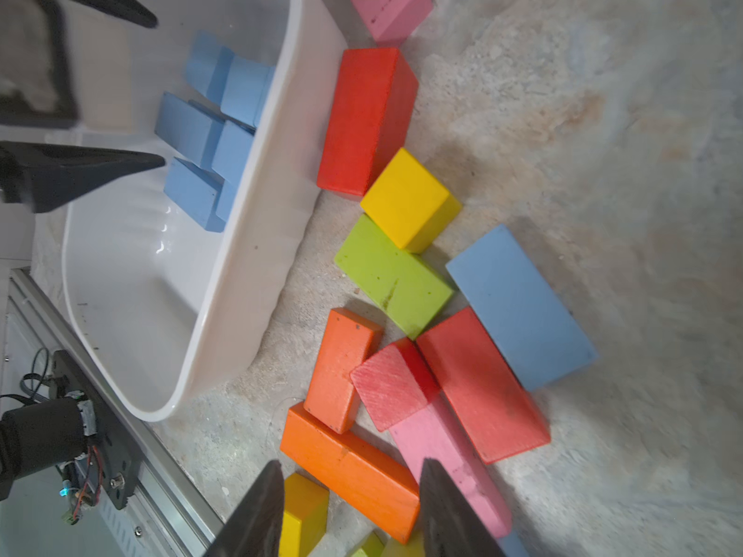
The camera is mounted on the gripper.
1. Alignment to the green brick at (400,283), two components please: lateral and vertical. A rough figure will do. Reply in plain English.
Just 23 mm right and 23 mm up.
2. Report the horizontal and vertical correction that brings the gripper in line with the long matte sky-blue brick at (543,343). A rough figure will do. Reply in plain English.
Correction is 77 mm right and 15 mm up.
3. Based on the wrist camera, what up or down move of the end effector aligns it with the yellow cube at (409,204)? A rough figure will do. Reply in plain English.
Around 60 mm up, I think.
4. What's the approach-axis offset to the green brick at (400,283) from the fingertips? A rough figure will do. Reply in plain English.
Looks like 79 mm.
5. How far should you strafe to line up with the white plastic tray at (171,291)? A rough figure will do. Reply in plain English.
Approximately 156 mm left.
6. is the yellow cube at (409,204) more right than the gripper fingers
Answer yes or no.
Yes
7. how far forward must the claw go to be level with the yellow cube at (409,204)
A rough figure will do. Reply in plain English.
76 mm in the pointing direction.
8. Tool tip moves 100 mm along its heading. Still short of the white plastic tray afterwards? Answer yes or no.
Yes
